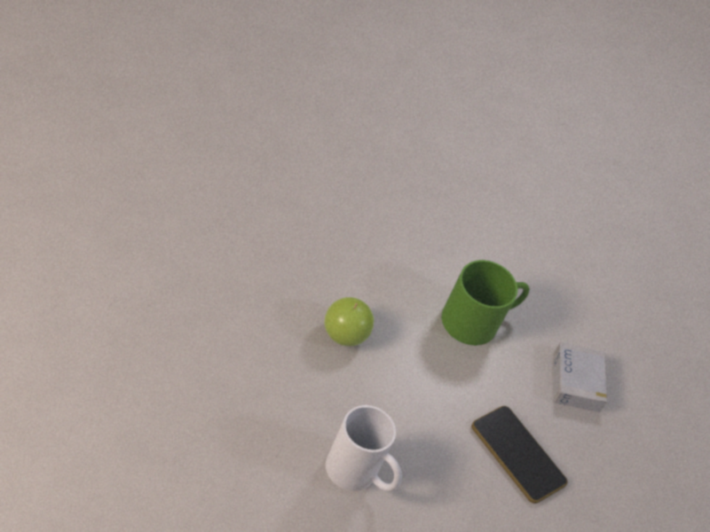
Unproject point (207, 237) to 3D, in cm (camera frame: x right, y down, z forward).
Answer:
(-21.5, -4.2, 207.5)

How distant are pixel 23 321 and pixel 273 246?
38.8 cm

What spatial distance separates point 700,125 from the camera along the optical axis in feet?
8.197

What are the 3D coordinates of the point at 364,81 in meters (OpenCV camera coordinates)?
(0.015, -0.306, 2.360)

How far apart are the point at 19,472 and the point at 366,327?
20.04 inches

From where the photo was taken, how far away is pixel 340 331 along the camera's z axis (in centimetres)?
197.1

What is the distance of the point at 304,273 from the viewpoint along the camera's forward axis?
207.7cm

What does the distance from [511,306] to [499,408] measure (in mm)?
172

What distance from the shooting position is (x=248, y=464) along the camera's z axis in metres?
1.858

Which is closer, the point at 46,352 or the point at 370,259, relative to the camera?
the point at 46,352

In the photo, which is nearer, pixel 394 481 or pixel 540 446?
pixel 394 481

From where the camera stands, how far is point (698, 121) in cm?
250.3

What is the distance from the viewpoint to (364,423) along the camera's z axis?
6.120 feet

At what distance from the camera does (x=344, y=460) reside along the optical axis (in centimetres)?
182.7

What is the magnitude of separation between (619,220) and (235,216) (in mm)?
633

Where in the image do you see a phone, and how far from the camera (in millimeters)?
[519, 454], 1961 millimeters

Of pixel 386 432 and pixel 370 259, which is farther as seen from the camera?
pixel 370 259

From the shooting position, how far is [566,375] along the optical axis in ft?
6.697
